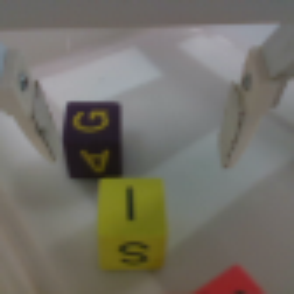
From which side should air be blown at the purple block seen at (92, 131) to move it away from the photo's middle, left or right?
right
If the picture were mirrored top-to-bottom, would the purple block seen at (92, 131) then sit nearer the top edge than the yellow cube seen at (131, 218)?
no
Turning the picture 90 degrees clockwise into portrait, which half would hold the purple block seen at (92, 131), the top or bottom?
top
